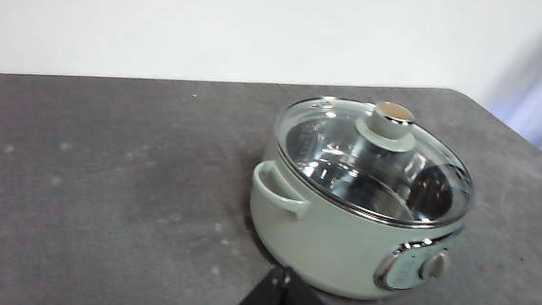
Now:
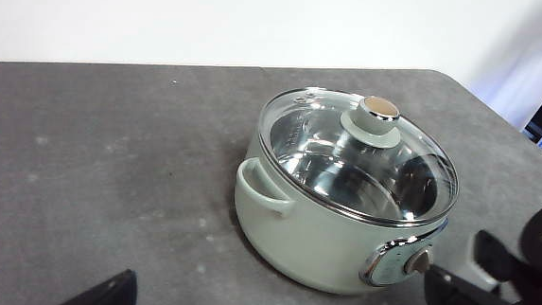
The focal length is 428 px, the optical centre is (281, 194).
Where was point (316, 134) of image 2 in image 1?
[330, 144]
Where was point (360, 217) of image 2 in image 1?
[375, 217]
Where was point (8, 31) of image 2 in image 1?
[38, 45]
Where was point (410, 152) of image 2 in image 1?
[425, 160]
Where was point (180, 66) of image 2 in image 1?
[199, 81]
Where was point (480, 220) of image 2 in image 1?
[498, 232]
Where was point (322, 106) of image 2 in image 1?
[337, 115]
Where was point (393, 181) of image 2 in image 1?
[408, 189]
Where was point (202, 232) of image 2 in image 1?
[218, 236]
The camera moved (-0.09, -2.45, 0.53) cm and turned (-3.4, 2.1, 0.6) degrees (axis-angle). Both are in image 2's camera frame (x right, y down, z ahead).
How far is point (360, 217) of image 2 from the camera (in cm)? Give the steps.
Match in image 1: (375, 217)
Lens distortion: small
With the camera's turn undone = (375, 217) rotated by (3.4, -2.1, -0.6) degrees = (359, 191)
Parallax in y = 191 - 217 = -26 px
Pixels from centre = 191 - 194 = -3 px
Depth = (focal length · move down - pixels from centre · move ahead) / parallax = (428 · (-2.45) - (-3) · 0.53) / (-26) = (-1048.6 - (-1.59)) / (-26) = -1047.01 / (-26) = 40.3 cm
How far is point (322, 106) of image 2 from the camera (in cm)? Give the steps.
Match in image 1: (337, 115)
Lens distortion: small
With the camera's turn undone = (337, 115) rotated by (3.4, -2.1, -0.6) degrees = (321, 88)
Parallax in y = 88 - 106 = -18 px
Pixels from centre = 88 - 194 = -106 px
Depth = (focal length · move down - pixels from centre · move ahead) / parallax = (428 · (-2.45) - (-106) · 0.53) / (-18) = (-1048.6 - (-56.18)) / (-18) = -992.42 / (-18) = 55.1 cm
